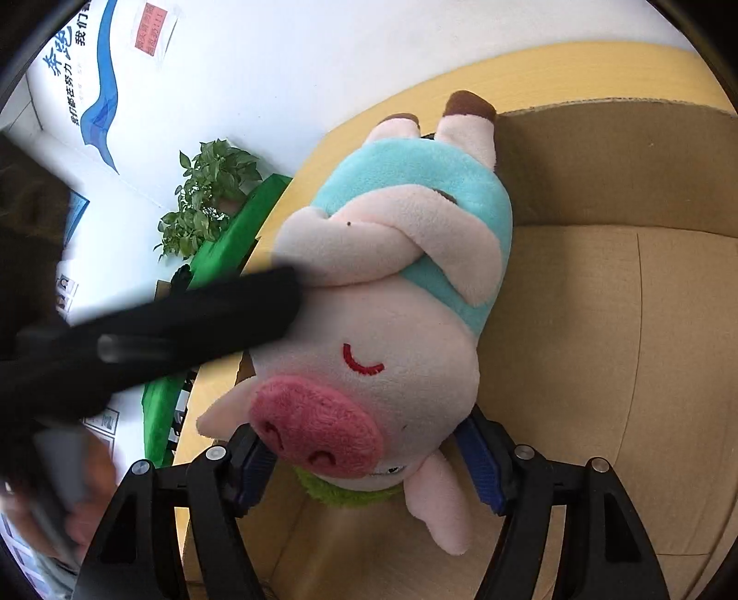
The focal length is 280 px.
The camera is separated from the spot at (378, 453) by 7.4 centimetres.
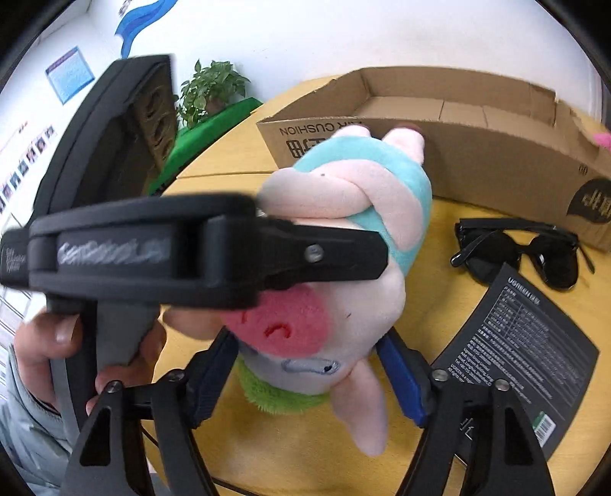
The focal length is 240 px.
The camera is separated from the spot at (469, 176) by 13.4 centimetres.
